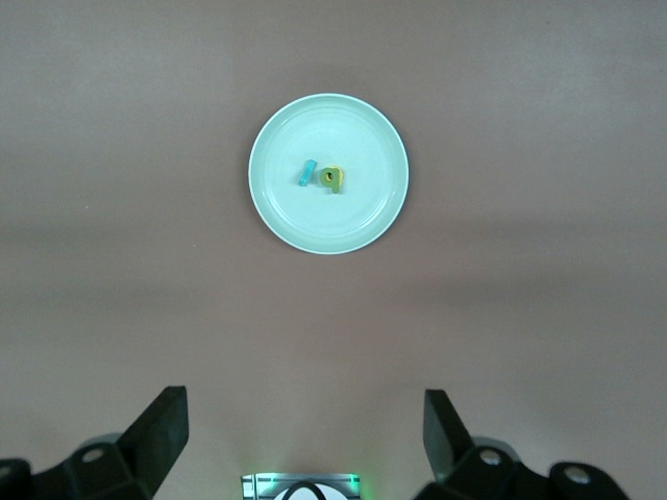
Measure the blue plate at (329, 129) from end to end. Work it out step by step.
Actual size ~ 19.9 cm
Edges: (328, 94), (328, 253)
Size in pixels = 253 - 94 = 159 px
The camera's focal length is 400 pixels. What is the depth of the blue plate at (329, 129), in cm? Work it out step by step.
Depth = focal length * actual size / size in pixels = 400 * 19.9 / 159 = 50.1 cm
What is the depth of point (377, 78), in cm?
49.1
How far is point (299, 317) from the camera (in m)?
0.58
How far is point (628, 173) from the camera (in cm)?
52.7
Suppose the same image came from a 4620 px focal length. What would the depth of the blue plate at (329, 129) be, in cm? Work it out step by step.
Depth = focal length * actual size / size in pixels = 4620 * 19.9 / 159 = 578.2 cm
